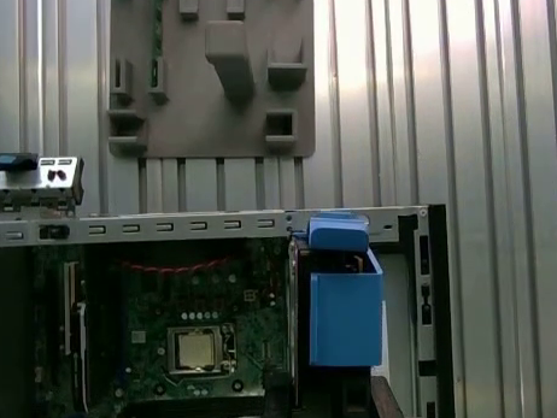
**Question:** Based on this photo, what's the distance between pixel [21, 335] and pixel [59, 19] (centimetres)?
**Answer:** 31.5 cm

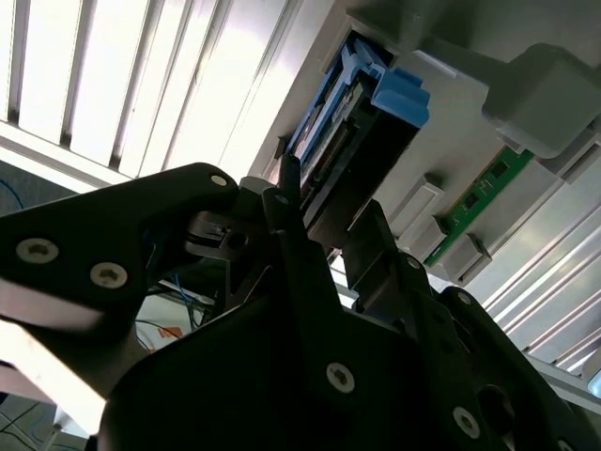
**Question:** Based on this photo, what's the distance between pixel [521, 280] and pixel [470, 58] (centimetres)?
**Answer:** 25.1 cm

